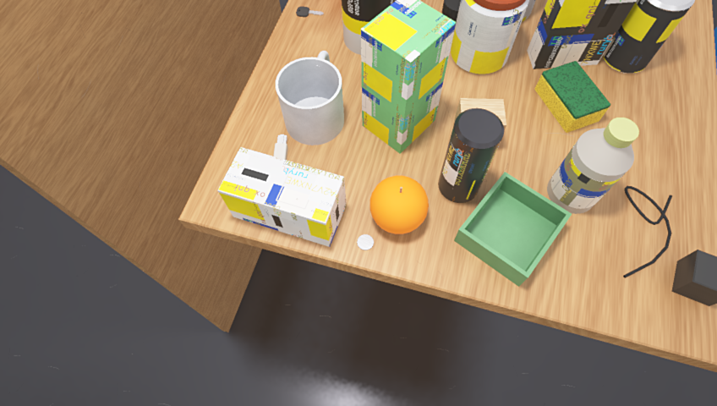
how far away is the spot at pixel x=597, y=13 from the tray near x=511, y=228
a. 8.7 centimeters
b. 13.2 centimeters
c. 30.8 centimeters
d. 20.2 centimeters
c.
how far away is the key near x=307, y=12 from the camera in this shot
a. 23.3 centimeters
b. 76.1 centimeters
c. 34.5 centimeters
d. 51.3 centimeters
b.
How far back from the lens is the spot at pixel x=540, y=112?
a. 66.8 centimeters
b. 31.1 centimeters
a.
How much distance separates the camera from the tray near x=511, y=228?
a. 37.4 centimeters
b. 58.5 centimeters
b.
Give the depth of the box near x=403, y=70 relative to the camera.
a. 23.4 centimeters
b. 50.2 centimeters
b.
